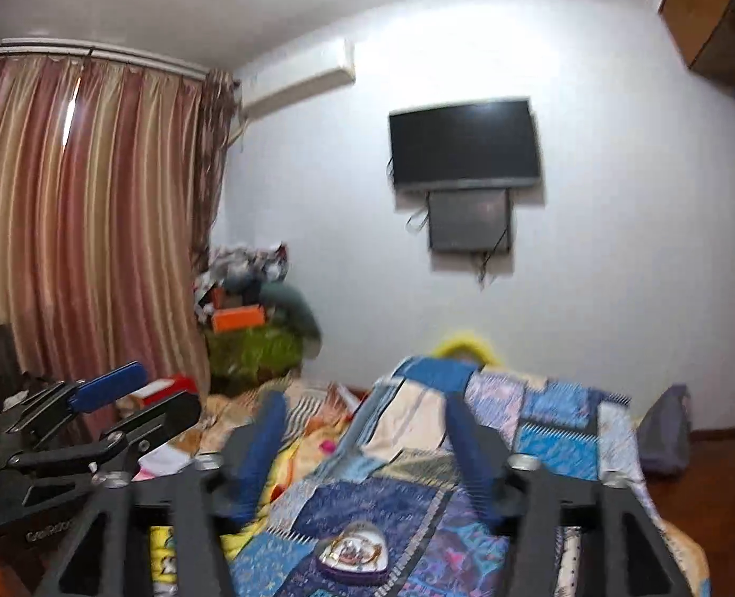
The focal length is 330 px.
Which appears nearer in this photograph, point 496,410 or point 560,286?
point 496,410

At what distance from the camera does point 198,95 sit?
1.87 meters

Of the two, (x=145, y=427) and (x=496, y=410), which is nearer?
(x=145, y=427)

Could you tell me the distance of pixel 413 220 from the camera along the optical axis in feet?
5.44

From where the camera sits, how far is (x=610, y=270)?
123.0 centimetres

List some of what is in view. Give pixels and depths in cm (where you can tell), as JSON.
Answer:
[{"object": "yellow blanket", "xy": [287, 459], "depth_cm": 69.8}, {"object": "striped curtain", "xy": [70, 231]}]

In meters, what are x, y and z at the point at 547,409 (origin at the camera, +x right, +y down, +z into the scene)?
(0.489, 0.293, 0.754)

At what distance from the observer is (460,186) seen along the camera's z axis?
57.06 inches

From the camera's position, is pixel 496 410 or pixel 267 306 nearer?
pixel 496 410

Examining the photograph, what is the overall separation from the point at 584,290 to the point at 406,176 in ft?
3.39

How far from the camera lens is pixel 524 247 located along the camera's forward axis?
1.42m

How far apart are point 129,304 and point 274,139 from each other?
4.622ft

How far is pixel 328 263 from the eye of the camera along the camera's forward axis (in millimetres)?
1923

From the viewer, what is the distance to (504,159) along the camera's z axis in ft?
4.36

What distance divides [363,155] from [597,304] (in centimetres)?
145.2

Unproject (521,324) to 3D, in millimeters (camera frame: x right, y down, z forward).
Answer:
(757, 118, 1479)

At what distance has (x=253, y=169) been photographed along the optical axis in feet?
6.89

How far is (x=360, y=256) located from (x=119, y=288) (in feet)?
4.68
